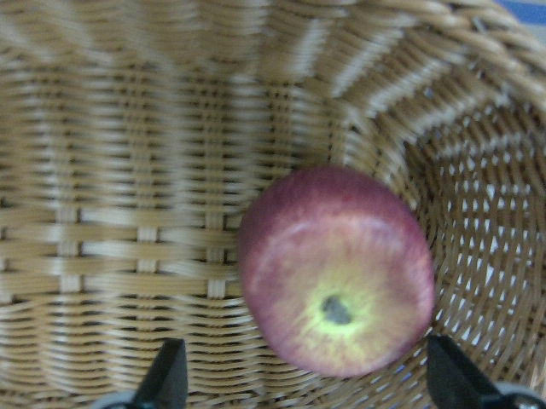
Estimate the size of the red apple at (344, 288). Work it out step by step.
Physical size ≈ 9.0 cm
Edge pixels: (287, 177), (384, 365)
Apparent size = √((384 − 287)² + (365 − 177)²) = 212 px
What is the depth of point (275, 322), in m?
0.161
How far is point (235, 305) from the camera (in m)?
0.217
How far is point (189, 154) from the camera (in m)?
0.199
